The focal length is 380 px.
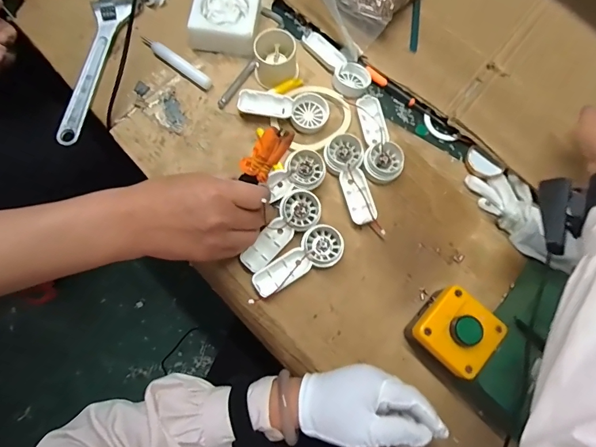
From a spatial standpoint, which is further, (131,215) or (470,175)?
(470,175)

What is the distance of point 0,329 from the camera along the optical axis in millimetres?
1005

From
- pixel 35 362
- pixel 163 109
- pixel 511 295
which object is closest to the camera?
pixel 511 295

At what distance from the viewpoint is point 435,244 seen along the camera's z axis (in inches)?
18.08

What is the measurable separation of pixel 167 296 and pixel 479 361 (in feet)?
3.012

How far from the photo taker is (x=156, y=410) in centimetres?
37.8

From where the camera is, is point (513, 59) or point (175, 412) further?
point (513, 59)

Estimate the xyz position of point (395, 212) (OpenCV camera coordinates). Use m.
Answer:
(0.118, -0.014, 0.467)

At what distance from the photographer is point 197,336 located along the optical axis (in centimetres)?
108.4

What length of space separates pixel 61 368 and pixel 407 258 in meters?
1.013

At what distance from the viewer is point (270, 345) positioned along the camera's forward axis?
441 mm

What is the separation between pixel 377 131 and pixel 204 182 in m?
0.236

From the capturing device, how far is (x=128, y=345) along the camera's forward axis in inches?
41.46

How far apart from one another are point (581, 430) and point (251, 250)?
32.3cm

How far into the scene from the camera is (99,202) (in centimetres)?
34.9

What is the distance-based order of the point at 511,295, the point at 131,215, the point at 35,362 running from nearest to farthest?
the point at 131,215, the point at 511,295, the point at 35,362

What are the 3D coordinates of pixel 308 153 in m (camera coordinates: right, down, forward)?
(0.013, -0.083, 0.457)

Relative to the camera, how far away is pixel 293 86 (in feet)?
1.631

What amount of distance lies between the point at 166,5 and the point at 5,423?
1054 millimetres

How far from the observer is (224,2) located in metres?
0.499

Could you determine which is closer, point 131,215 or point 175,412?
point 131,215

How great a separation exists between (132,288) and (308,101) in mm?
848

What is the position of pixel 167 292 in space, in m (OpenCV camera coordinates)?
(-0.376, 0.198, 1.106)
